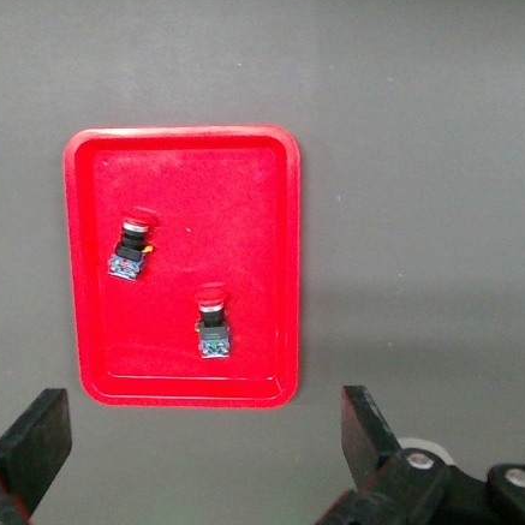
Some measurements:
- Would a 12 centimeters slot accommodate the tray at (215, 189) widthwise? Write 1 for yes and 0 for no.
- 0
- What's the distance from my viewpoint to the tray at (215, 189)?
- Approx. 546 millimeters
